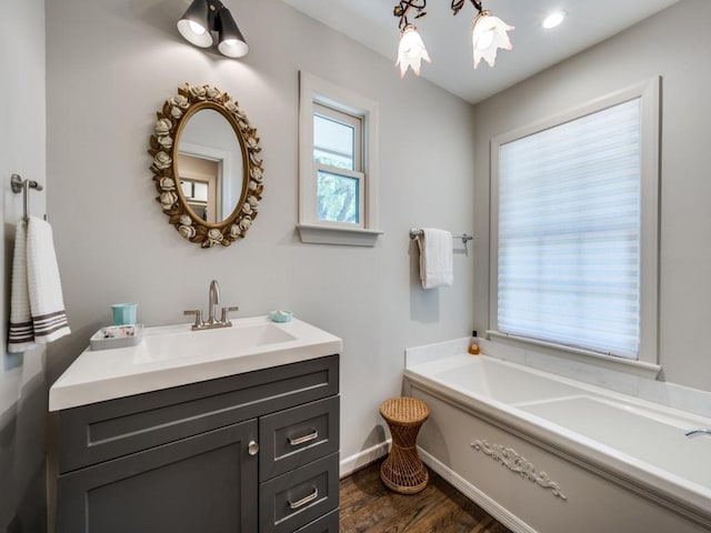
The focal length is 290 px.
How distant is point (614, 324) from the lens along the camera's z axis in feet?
5.88

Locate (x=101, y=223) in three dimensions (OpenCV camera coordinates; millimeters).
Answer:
(-1028, -173, 1180)

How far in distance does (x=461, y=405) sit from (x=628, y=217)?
1.51 metres

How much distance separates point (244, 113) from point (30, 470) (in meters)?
1.61

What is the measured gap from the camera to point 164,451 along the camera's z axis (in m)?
0.82

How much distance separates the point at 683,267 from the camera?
61.3 inches

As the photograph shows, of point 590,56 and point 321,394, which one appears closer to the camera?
point 321,394

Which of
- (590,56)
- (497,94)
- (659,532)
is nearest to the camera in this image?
(659,532)

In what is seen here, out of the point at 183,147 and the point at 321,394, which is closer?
the point at 321,394

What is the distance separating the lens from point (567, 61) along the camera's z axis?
201cm

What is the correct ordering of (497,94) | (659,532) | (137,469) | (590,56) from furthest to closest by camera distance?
(497,94), (590,56), (659,532), (137,469)

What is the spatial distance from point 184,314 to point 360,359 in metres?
1.06

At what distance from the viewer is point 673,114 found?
5.21 feet

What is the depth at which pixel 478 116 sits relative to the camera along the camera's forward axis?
2.58m

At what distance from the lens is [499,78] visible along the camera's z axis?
7.32ft

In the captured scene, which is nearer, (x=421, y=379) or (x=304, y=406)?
(x=304, y=406)

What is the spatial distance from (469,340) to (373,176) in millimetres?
1645

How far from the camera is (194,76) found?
4.43 ft

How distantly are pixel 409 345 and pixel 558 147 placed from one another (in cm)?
177

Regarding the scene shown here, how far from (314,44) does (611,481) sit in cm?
255

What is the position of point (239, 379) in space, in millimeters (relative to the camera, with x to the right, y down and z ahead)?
(-372, 361, 933)

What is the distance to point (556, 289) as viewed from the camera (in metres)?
2.08

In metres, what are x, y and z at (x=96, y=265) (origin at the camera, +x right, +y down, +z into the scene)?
(-1.04, 0.00, 1.17)
